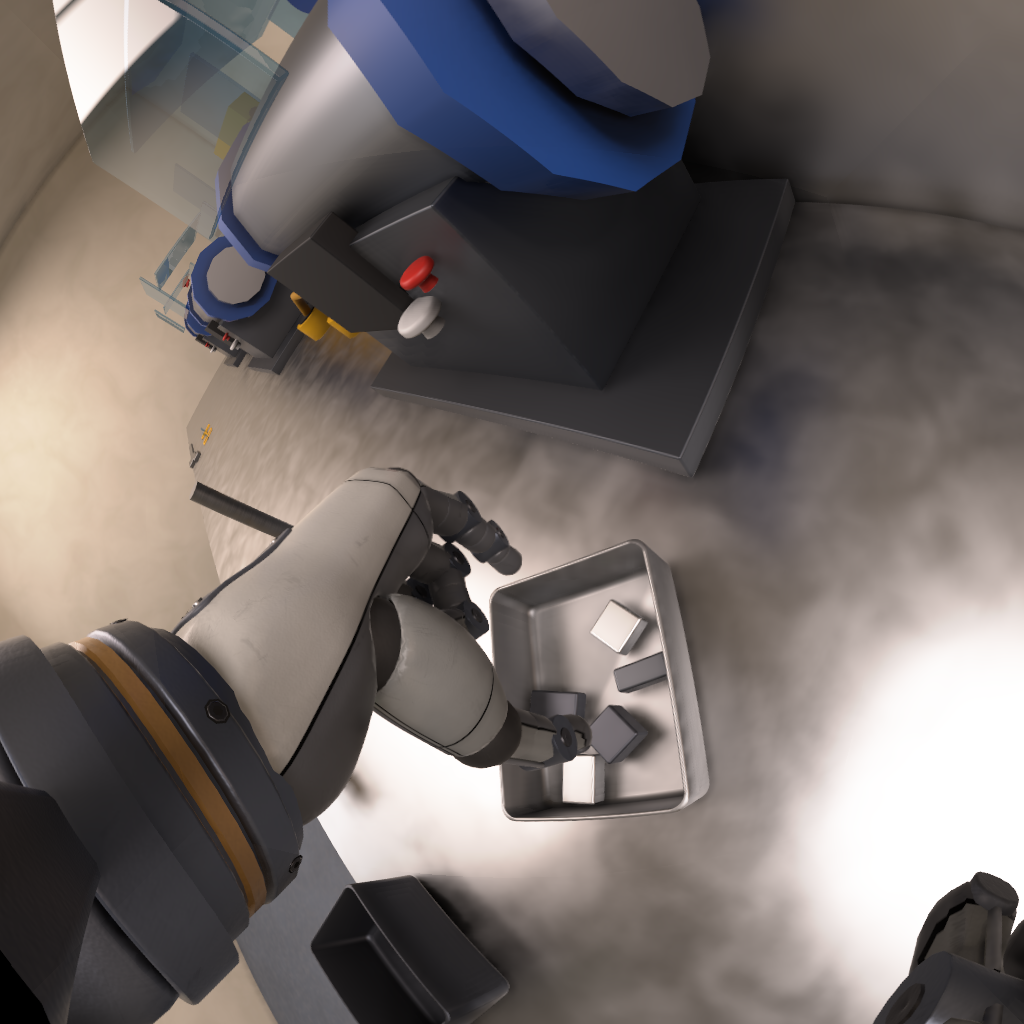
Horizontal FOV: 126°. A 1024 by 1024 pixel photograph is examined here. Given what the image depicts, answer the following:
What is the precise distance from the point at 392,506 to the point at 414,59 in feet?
0.595

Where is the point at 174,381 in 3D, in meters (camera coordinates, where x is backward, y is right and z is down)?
(-2.638, -2.420, -0.936)

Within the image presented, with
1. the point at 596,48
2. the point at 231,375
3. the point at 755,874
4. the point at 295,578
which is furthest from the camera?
the point at 231,375

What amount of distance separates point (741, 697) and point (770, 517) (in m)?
0.116

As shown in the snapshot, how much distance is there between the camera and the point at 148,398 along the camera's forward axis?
2.540m

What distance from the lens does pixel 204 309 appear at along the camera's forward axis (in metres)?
0.998

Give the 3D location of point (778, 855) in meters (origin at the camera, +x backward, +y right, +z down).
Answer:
(-0.182, 0.151, 0.195)

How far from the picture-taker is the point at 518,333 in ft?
1.106

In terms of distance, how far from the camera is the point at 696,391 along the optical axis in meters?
0.307

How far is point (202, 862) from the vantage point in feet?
0.126

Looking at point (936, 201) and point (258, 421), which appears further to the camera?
point (258, 421)

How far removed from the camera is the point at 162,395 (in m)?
2.607

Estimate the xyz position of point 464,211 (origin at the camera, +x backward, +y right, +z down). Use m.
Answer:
(-0.235, -0.028, -0.178)

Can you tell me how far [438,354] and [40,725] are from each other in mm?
494

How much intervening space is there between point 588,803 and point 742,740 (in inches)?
4.02

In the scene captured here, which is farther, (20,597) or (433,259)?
(20,597)

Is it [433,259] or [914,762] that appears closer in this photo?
[914,762]

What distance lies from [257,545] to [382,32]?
836mm

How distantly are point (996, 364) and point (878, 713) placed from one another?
25.3 centimetres

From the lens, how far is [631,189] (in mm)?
214

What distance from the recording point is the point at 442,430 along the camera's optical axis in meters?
0.534

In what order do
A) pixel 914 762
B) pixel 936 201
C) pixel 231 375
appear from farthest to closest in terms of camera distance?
pixel 231 375, pixel 936 201, pixel 914 762

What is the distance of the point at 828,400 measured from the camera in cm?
26.9
